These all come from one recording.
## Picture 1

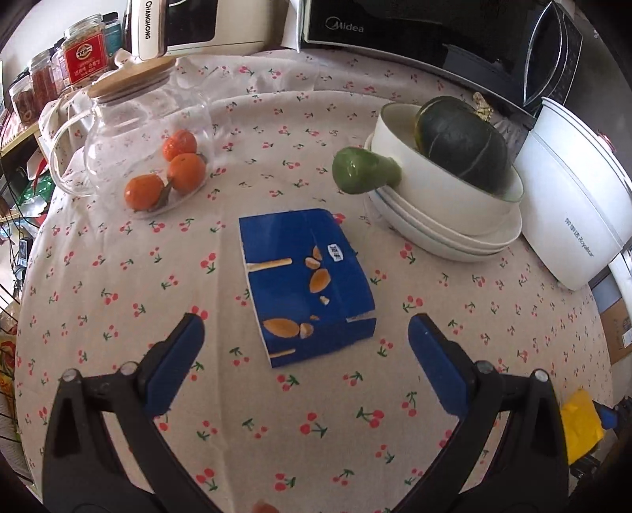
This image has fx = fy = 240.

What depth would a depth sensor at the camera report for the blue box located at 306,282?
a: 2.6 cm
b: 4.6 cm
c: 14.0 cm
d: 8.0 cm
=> c
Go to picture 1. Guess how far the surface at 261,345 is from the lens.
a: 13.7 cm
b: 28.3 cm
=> a
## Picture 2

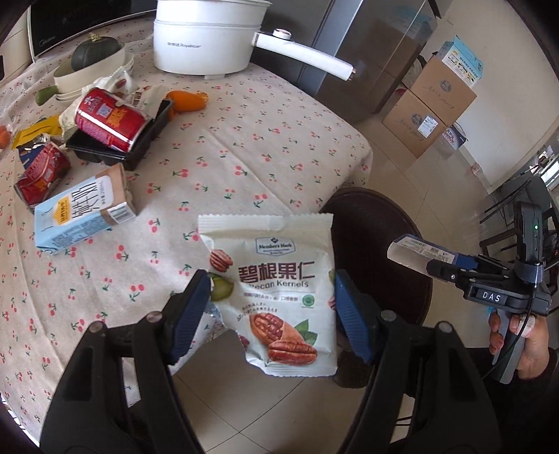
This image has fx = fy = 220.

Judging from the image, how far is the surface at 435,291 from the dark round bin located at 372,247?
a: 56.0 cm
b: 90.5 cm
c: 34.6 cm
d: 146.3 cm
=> a
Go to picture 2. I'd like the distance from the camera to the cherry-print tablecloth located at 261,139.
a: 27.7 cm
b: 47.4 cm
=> a
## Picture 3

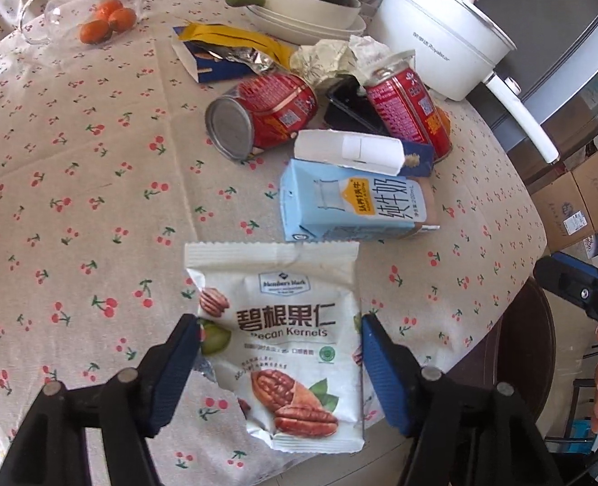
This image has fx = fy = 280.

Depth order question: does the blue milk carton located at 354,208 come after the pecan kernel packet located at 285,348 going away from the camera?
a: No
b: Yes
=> b
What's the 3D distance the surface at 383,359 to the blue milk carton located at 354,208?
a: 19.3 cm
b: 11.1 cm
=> b
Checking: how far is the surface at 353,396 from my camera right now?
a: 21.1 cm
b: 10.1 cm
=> b
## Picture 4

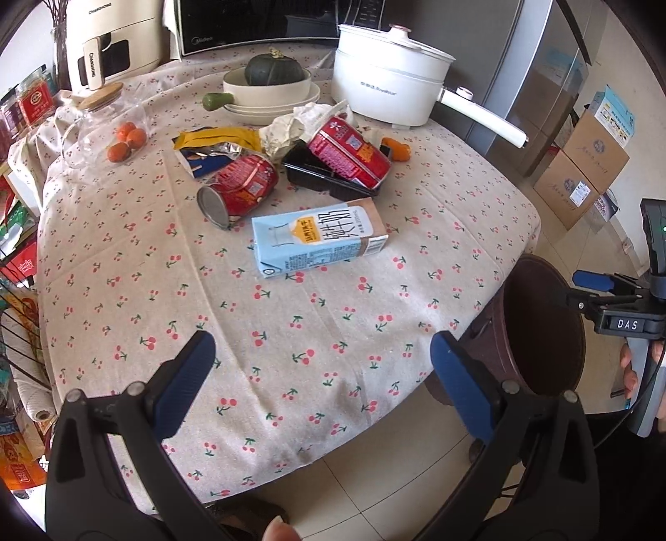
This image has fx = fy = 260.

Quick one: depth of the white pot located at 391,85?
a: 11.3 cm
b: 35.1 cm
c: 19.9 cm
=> b
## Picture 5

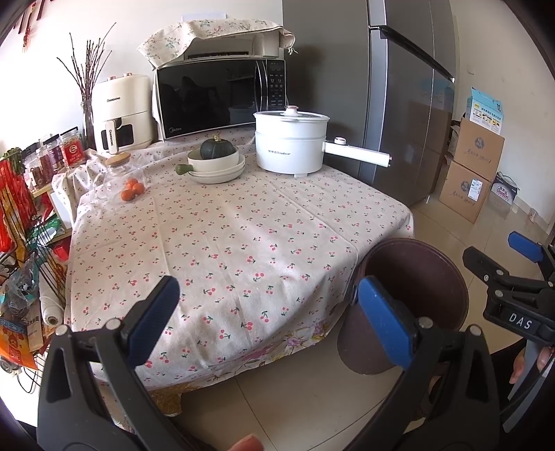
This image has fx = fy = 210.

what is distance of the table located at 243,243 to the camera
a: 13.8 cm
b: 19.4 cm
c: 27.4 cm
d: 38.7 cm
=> d
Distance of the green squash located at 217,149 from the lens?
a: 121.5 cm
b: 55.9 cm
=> b
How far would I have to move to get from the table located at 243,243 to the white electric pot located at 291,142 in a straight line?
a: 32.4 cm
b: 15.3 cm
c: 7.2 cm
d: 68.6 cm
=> a
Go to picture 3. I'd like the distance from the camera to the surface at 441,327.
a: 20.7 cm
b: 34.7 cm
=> a
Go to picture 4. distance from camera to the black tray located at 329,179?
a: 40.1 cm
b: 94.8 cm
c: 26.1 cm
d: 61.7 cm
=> c
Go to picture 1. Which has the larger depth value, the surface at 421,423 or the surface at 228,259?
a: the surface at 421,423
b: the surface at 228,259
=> b
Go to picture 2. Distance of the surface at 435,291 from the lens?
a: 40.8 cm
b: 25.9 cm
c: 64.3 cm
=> c
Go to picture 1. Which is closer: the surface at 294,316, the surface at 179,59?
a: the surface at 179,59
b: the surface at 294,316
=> b
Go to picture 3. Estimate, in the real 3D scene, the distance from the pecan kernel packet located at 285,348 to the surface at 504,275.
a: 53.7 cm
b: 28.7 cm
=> b
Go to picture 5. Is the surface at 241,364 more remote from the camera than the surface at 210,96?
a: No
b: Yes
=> a
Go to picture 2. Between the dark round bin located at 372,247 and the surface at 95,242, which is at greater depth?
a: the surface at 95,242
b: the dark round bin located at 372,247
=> b
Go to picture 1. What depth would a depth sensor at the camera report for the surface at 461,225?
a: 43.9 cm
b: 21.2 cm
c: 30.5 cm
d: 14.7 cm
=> d
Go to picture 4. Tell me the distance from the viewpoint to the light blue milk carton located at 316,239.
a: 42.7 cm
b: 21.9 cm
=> b
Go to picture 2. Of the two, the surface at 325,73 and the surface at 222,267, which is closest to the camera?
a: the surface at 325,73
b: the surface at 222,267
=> b
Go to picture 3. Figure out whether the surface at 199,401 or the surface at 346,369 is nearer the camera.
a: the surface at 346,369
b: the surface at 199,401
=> a
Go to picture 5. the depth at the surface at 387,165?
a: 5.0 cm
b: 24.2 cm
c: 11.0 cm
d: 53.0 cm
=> d
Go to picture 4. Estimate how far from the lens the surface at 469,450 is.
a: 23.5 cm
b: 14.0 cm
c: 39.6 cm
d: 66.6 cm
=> c
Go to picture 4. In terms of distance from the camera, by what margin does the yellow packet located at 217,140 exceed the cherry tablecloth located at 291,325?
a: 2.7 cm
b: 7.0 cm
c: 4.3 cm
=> b
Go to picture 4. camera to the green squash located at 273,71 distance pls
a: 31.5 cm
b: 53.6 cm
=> a
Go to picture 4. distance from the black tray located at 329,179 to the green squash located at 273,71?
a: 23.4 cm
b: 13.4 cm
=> a
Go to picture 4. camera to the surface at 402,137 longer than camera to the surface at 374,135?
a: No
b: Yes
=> b
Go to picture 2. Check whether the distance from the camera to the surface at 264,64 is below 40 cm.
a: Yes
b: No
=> b
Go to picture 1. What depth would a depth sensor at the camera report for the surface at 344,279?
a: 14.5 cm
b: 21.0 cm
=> a
